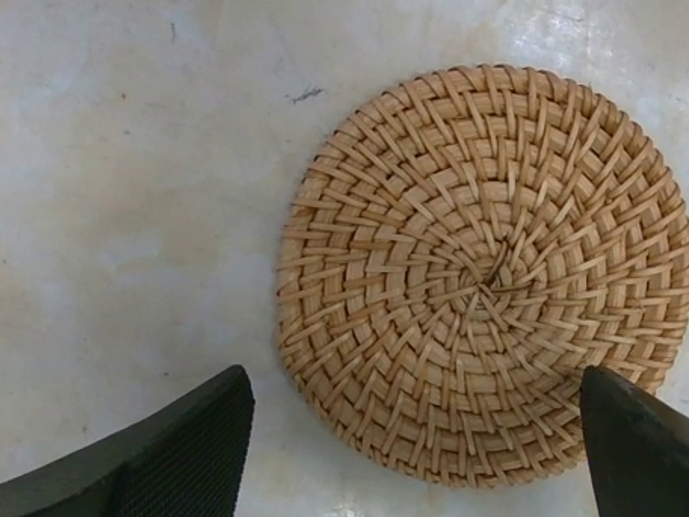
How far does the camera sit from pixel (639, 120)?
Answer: 15cm
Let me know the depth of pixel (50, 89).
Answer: 16cm
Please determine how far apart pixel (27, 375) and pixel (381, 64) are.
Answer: 11cm
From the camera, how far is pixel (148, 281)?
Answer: 16cm
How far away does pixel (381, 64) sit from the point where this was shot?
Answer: 15cm
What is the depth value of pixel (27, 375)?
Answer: 16cm
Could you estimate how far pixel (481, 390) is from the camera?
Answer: 15cm
